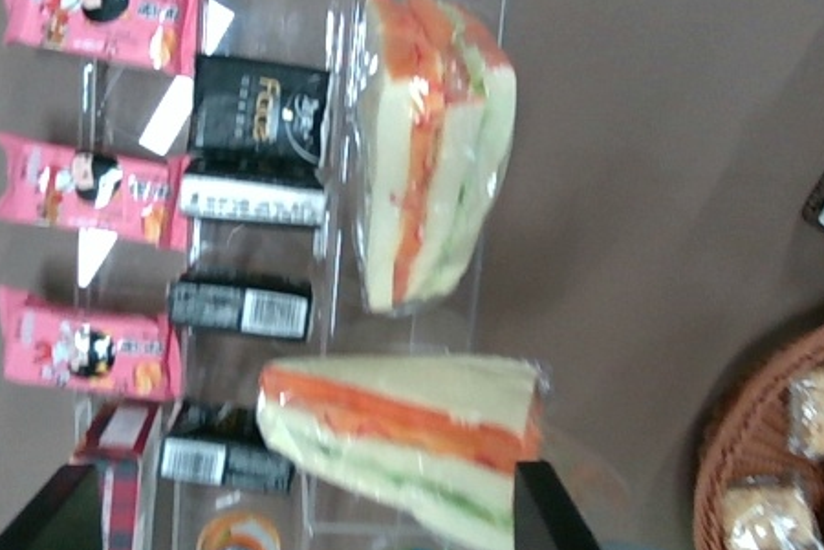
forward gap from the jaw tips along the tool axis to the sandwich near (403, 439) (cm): 14
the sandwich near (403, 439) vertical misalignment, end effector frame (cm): down 6
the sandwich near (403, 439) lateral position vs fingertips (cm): right 3
